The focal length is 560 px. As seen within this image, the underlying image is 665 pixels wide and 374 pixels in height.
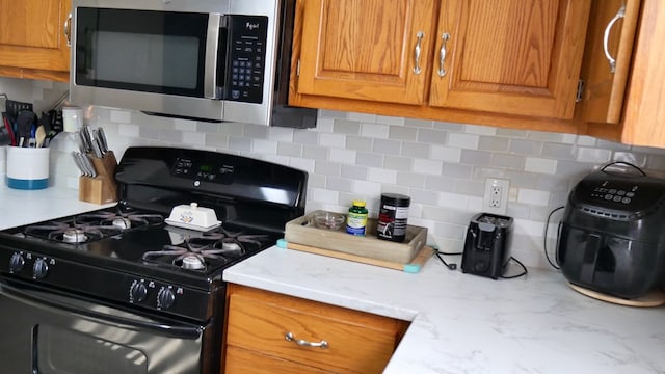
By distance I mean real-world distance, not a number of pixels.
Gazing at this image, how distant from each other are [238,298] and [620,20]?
45.4 inches

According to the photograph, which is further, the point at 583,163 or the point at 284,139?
the point at 284,139

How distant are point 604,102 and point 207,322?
1.12 metres

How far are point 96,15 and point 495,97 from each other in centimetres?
132

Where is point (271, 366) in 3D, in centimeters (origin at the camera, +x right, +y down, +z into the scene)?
(-17, 50, 154)

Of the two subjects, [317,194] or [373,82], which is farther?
[317,194]

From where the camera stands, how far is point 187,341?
151 centimetres

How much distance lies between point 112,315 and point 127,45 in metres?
0.87

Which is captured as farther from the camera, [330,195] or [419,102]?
[330,195]

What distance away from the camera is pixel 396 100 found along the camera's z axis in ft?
5.28

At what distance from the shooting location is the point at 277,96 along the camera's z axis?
5.66ft

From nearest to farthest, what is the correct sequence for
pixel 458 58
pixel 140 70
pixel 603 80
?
pixel 603 80
pixel 458 58
pixel 140 70

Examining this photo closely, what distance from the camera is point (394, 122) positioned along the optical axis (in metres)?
1.93

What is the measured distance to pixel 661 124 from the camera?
1004mm

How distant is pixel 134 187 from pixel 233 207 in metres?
0.45

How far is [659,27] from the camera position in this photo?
999 mm

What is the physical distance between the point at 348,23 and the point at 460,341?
0.94 m

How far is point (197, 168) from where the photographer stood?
2141 millimetres

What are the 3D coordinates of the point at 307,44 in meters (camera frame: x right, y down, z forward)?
(-0.08, -0.43, 1.69)

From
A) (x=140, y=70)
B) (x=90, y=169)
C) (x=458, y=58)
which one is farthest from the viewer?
(x=90, y=169)

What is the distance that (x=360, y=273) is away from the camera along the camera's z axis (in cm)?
162

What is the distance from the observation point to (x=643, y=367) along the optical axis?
120 cm

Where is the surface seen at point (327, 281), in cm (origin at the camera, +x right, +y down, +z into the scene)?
(-1, 26, 154)
